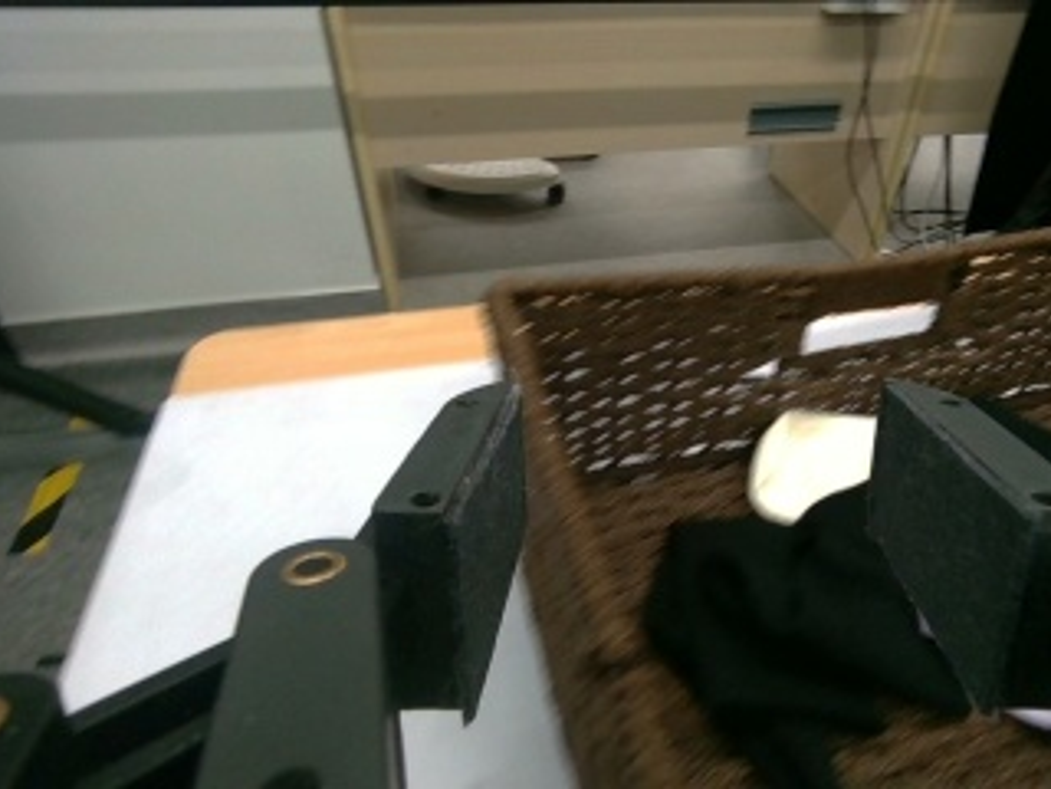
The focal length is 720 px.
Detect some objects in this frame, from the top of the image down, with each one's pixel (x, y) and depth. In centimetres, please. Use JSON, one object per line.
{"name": "wooden desk", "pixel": [418, 83], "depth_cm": 132.3}
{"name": "white office chair base", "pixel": [517, 175], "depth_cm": 192.5}
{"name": "wooden desk", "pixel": [435, 336], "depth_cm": 48.9}
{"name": "cream fabric item", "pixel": [803, 458], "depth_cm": 35.4}

